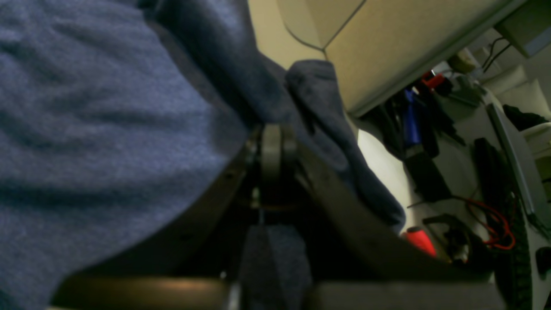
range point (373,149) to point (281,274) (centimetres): 21
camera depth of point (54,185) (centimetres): 12
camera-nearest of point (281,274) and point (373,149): point (281,274)
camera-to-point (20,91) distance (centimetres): 13
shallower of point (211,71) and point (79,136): point (79,136)
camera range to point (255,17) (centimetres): 28
